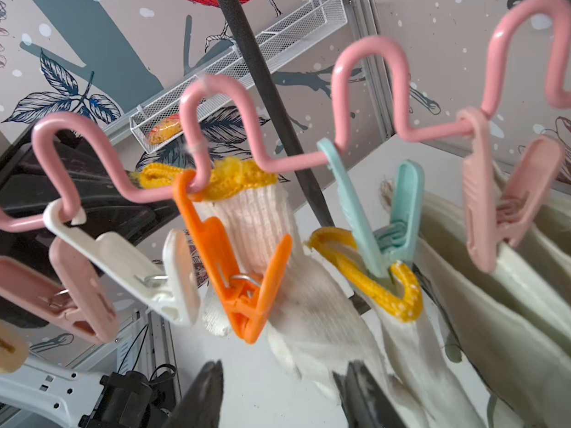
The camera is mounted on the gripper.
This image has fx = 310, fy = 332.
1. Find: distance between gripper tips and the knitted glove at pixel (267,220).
Roughly 48mm
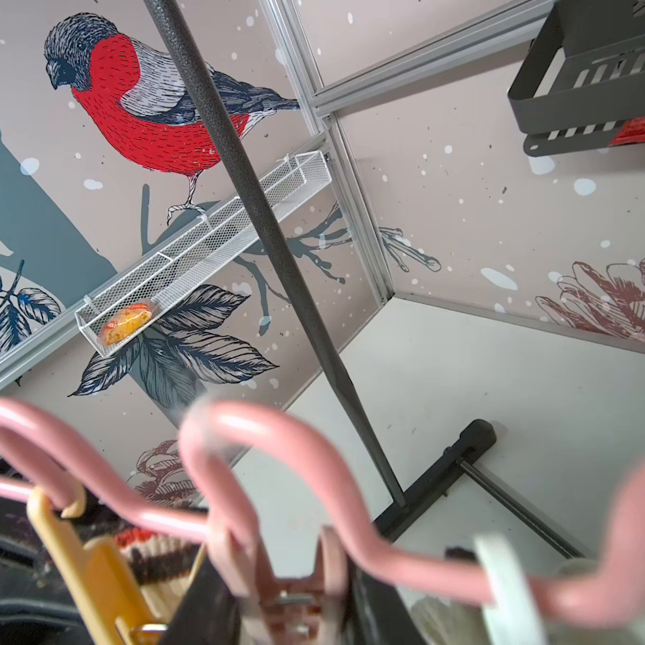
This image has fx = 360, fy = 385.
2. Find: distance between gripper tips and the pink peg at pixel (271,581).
Roughly 23mm
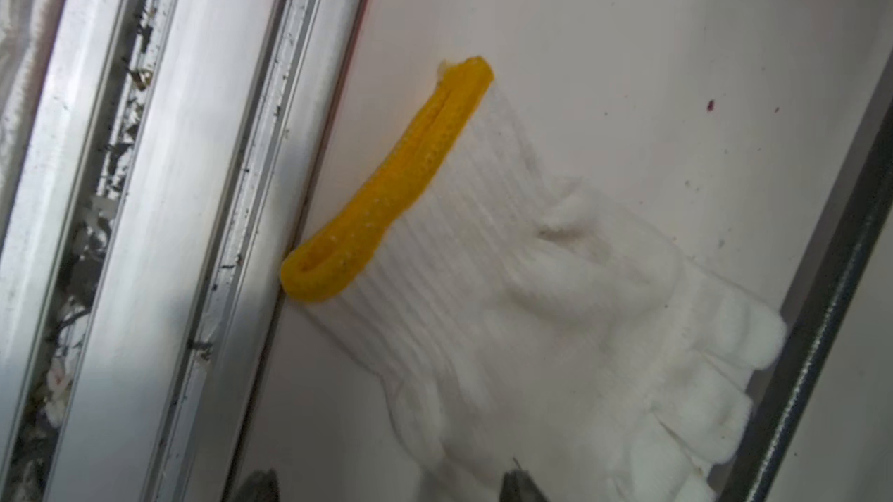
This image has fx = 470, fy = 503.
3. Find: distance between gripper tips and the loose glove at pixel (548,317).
Roughly 79mm
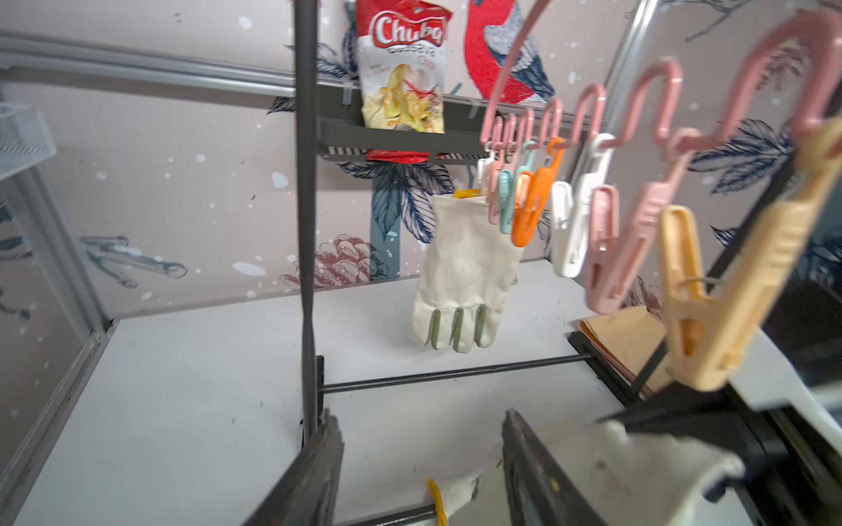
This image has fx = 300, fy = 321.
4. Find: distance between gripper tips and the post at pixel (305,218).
Roughly 193mm
